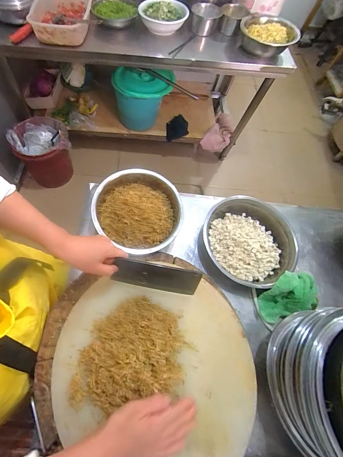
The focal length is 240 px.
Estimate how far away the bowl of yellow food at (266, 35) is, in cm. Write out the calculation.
Opposite edges: (241, 35), (300, 35)
Physical size: about 30.0 cm
Size in the image = 300 - 241 = 59 px
Depth = focal length * physical size / size in the image = 240 * 30.0 / 59 = 122.0 cm
